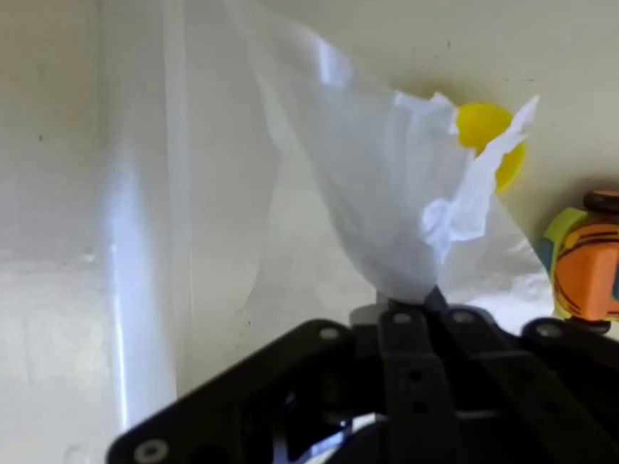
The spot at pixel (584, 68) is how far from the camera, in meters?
0.345
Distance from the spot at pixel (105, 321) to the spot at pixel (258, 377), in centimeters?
7.7
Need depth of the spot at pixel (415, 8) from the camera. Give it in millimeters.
336
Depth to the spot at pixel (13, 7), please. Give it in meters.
0.139
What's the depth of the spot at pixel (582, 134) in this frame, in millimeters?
355
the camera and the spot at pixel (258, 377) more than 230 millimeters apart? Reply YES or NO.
NO.
